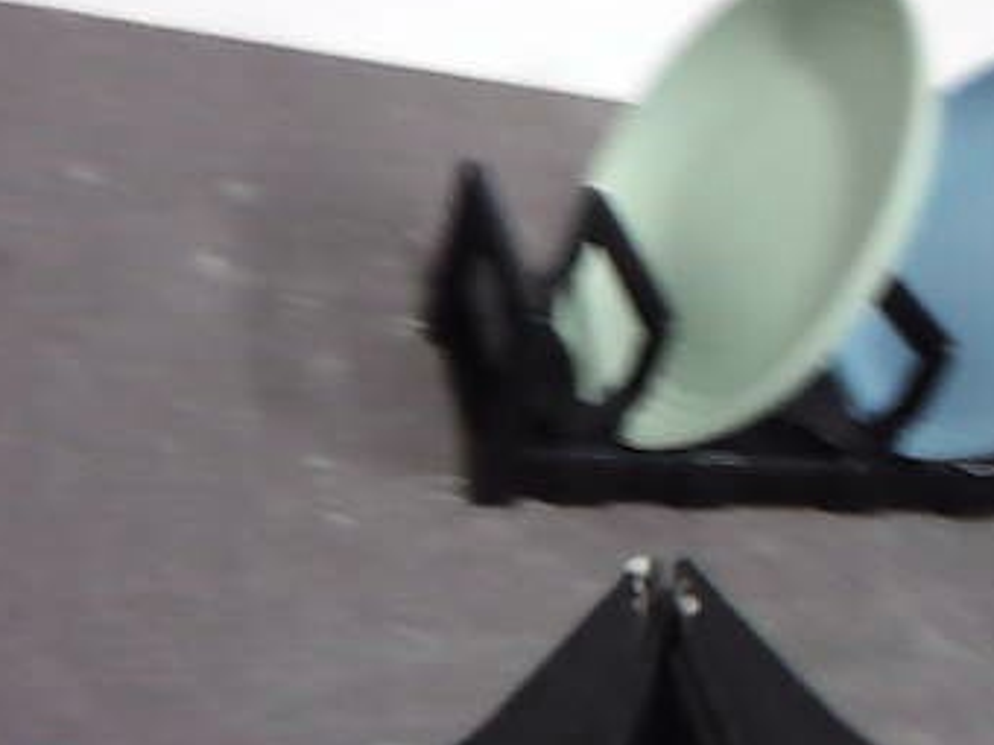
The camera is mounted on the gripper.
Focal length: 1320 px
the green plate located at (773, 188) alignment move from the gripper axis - Right 1.7 in, down 2.2 in.
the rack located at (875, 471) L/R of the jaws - Right.
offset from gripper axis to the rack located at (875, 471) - Right 3.3 in, down 6.4 in.
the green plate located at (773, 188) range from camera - 20.5 in.
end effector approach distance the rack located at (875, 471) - 14.2 in.
